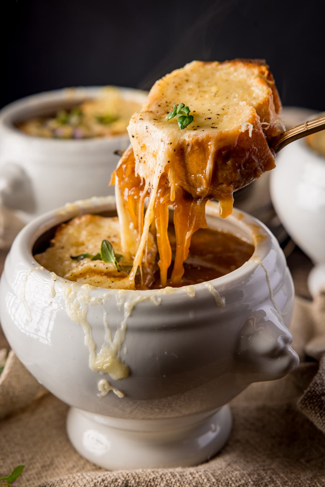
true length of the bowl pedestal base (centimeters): 6.6
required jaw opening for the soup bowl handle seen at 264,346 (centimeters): 2.8
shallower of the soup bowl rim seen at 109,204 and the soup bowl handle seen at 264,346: soup bowl handle
